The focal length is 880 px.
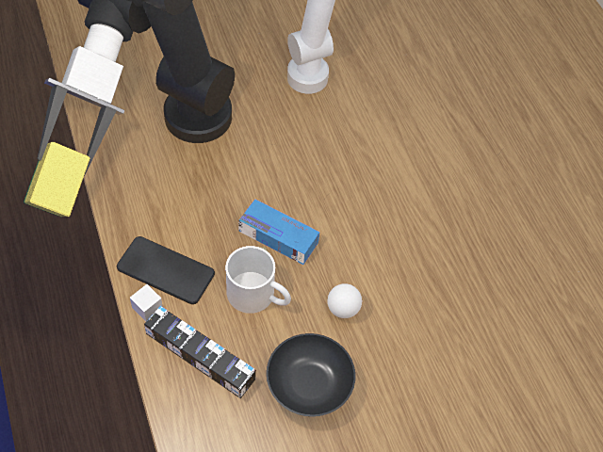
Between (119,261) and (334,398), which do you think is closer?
(334,398)

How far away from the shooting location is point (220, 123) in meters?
1.626

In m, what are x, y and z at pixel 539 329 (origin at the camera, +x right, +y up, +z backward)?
(0.395, -0.171, -1.466)

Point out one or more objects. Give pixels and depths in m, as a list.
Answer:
- mug [252,274]: 1.489 m
- box [201,351]: 1.369 m
- ball [344,300]: 1.415 m
- phone [166,269]: 1.480 m

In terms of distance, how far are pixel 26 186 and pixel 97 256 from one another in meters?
0.319

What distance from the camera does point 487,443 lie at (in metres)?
1.353

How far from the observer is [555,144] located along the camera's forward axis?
1.686m

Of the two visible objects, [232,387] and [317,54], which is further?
[317,54]

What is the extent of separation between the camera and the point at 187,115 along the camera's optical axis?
5.303 feet

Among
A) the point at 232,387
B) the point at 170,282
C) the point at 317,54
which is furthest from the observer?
the point at 317,54

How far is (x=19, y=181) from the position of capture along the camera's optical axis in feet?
8.138

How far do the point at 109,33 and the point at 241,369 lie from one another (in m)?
0.556

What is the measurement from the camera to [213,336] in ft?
4.679

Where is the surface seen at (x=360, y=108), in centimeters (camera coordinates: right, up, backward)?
(11.4, 22.8, -171.0)

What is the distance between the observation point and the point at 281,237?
58.81 inches

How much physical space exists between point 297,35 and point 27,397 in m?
1.133

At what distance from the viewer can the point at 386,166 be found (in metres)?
1.636

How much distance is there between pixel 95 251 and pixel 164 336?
105.0 cm
